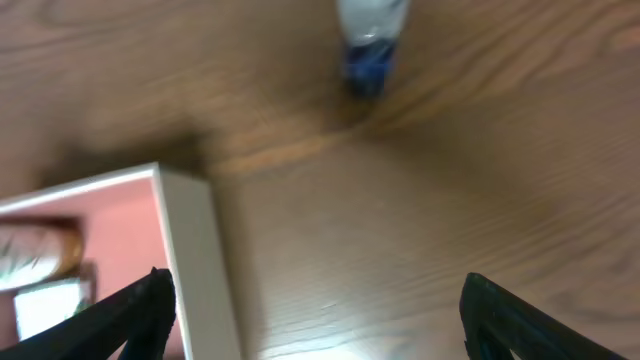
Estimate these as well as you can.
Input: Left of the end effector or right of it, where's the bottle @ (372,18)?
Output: Confirmed: right.
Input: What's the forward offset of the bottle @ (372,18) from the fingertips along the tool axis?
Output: The bottle @ (372,18): 15.7 cm.
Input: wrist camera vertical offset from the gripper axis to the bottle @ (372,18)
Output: 7.8 cm up in the tool frame.
